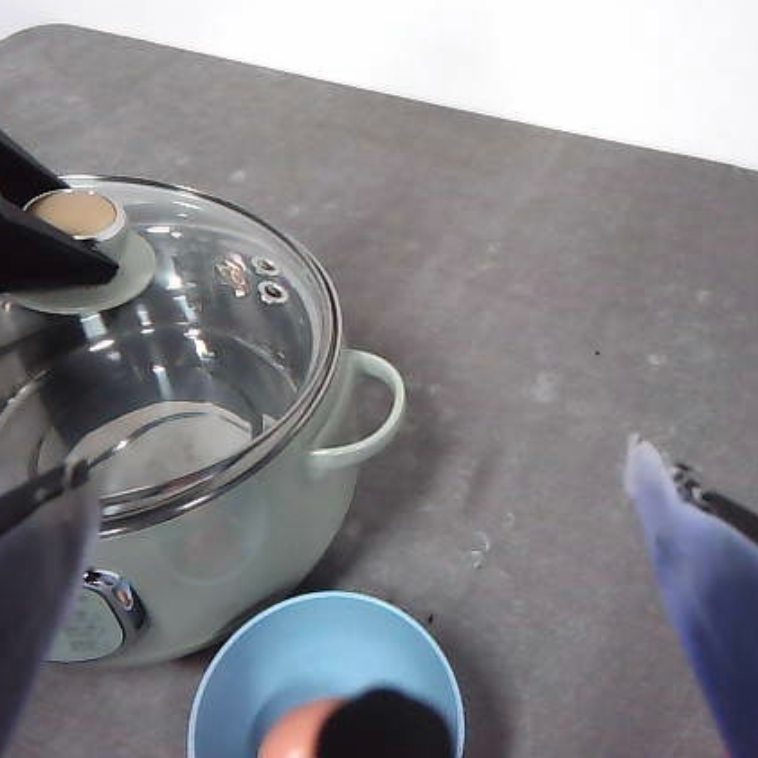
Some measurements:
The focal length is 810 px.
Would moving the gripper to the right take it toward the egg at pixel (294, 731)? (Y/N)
N
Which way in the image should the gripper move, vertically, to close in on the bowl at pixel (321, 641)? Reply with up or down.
Down
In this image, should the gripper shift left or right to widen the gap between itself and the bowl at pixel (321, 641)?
Right
